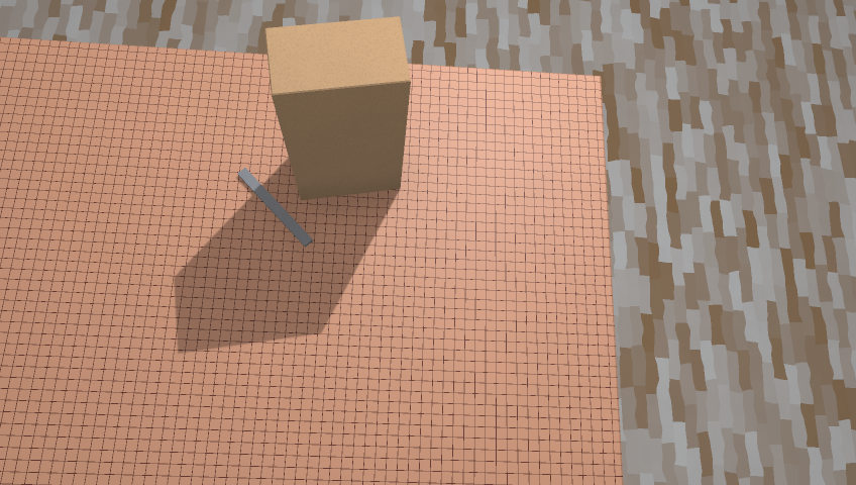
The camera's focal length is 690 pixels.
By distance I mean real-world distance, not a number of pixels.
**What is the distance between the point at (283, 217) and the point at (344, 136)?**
134 millimetres

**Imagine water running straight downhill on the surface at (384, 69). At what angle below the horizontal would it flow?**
0°

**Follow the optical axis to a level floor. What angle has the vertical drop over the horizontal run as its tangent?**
72°

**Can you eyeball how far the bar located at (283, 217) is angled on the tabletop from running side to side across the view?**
46°

